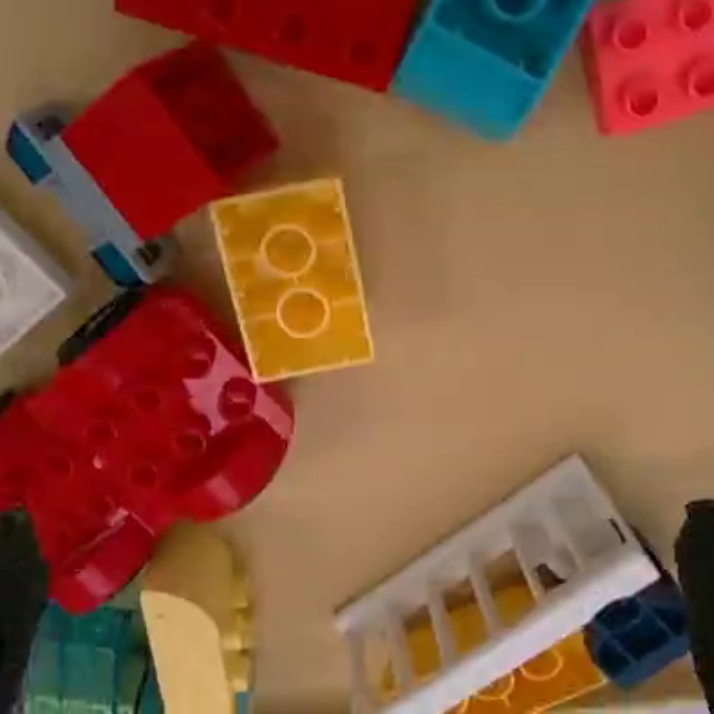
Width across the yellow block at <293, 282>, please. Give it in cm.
3.3 centimeters
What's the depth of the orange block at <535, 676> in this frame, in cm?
21.7 centimeters
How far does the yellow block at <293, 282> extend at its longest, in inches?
1.9 inches
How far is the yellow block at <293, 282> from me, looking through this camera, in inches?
7.0 inches
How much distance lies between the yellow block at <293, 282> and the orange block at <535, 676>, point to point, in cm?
14.7 centimeters
